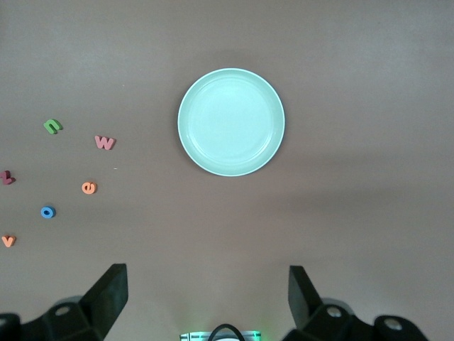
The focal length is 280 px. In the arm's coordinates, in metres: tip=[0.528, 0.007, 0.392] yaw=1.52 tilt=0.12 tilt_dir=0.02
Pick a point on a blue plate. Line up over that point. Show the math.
Blue plate: pixel (230, 115)
Spot straight below the gripper: (219, 155)
Offset right in the image ≈ 0.023 m
Offset up in the image ≈ 0.078 m
Image right, in the arm's axes = (cos(yaw), sin(yaw)) = (cos(1.52), sin(1.52)) = (0.051, 0.999)
Image up, in the arm's axes = (-sin(yaw), cos(yaw)) = (-0.999, 0.051)
Move = offset right × image right + offset up × image up = 0.023 × (0.051, 0.999) + 0.078 × (-0.999, 0.051) = (-0.077, 0.027) m
Goal = tip + move = (0.528, 0.007) + (-0.077, 0.027) = (0.451, 0.034) m
Distance to move = √((-0.077)² + 0.027²) = 0.082 m
Lined up before moving (within 0.02 m)? 0.082 ≥ 0.02, so no
